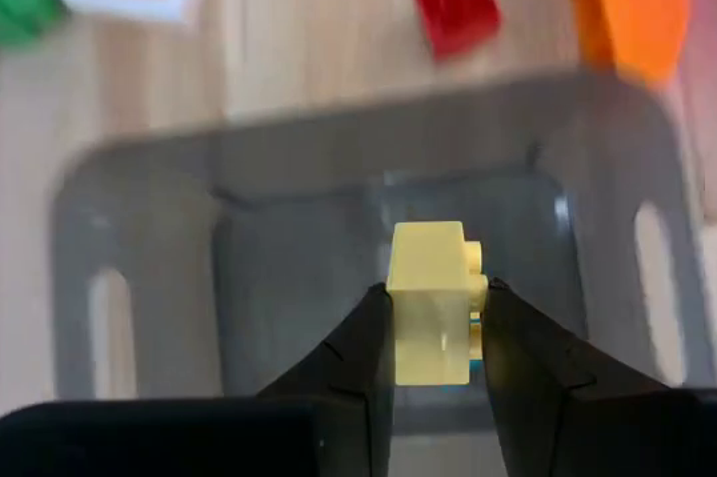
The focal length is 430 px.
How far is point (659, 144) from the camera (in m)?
0.196
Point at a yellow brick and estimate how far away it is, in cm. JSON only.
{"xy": [429, 304], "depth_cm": 10.1}
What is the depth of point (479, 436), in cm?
19.6
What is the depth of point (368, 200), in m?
0.211
